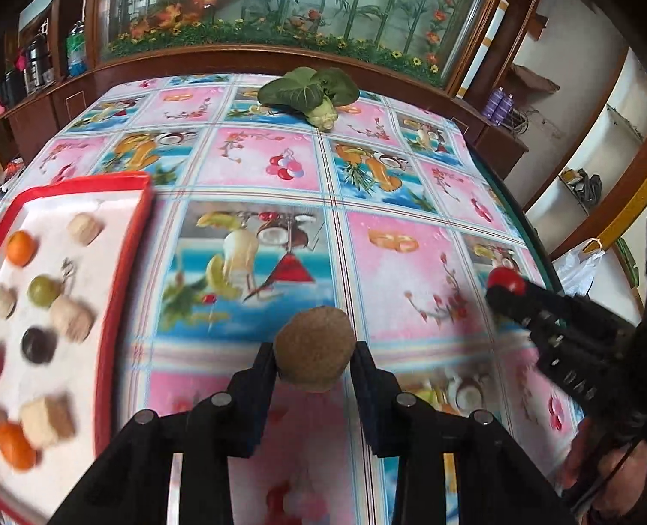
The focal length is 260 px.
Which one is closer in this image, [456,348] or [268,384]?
[268,384]

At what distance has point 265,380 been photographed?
0.276 ft

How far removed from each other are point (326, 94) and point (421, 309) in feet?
0.991

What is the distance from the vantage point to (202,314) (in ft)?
0.505

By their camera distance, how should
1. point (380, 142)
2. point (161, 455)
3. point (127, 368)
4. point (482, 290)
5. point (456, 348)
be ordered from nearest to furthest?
point (161, 455) → point (127, 368) → point (456, 348) → point (482, 290) → point (380, 142)

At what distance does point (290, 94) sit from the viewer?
12.22 inches

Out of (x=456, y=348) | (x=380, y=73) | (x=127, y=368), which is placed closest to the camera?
(x=127, y=368)

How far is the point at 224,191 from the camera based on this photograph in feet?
0.725

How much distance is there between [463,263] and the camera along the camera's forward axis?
0.248m

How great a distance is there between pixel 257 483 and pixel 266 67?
126.3 cm

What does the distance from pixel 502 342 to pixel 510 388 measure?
0.152 ft

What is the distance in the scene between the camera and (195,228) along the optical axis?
7.51 inches

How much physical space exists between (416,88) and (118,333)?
4.508 ft

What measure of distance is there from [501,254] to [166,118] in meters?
0.494

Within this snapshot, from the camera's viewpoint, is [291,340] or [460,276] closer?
[291,340]

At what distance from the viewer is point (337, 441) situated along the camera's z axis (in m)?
0.129

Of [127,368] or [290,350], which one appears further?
[127,368]

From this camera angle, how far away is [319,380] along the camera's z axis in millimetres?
95

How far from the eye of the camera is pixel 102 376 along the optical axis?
0.091 m

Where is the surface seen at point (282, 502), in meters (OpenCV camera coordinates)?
(-0.021, 0.132, 0.099)

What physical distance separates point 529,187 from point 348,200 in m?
1.526

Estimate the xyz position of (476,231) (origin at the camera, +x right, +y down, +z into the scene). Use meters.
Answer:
(0.196, -0.043, 0.295)

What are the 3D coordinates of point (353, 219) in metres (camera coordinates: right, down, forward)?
(0.027, -0.039, 0.238)
